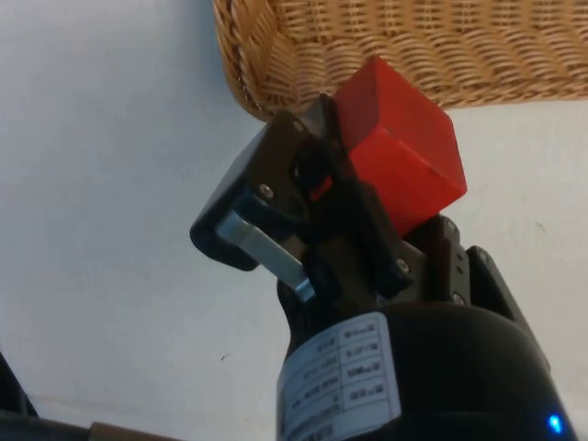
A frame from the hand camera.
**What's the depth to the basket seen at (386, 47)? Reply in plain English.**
Relative to the camera, the basket seen at (386, 47) sits at a depth of 36.4cm.

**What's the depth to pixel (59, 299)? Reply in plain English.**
Relative to the camera, pixel (59, 299) sits at a depth of 52.5cm.

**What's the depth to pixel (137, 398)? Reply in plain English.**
Relative to the camera, pixel (137, 398) sits at a depth of 63.6cm.

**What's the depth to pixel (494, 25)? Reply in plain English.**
Relative to the camera, pixel (494, 25) sits at a depth of 37.2cm.

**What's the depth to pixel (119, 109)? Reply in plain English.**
Relative to the camera, pixel (119, 109) sits at a depth of 40.4cm.

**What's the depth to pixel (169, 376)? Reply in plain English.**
Relative to the camera, pixel (169, 376) sits at a depth of 61.4cm.

